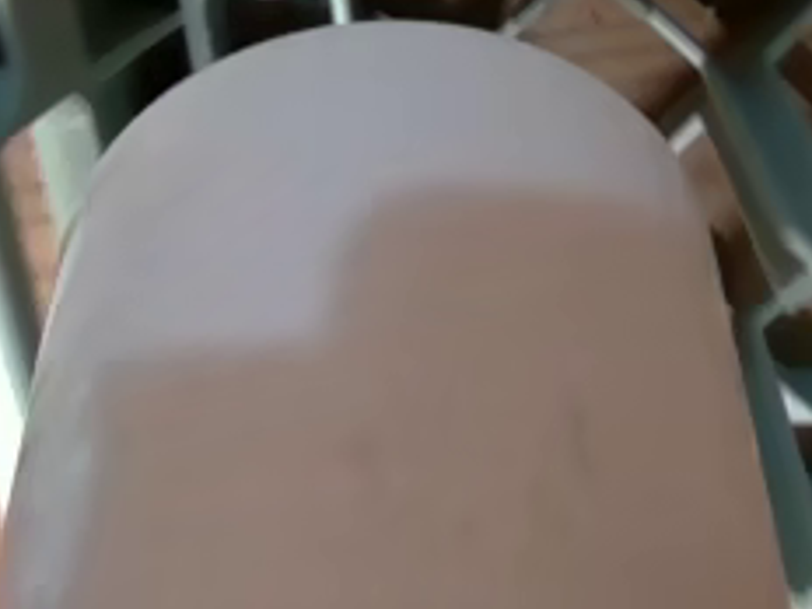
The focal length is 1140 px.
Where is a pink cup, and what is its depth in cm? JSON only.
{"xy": [372, 390], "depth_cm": 7.8}
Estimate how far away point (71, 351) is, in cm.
9.2
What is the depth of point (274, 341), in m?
0.081
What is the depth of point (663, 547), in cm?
7.8
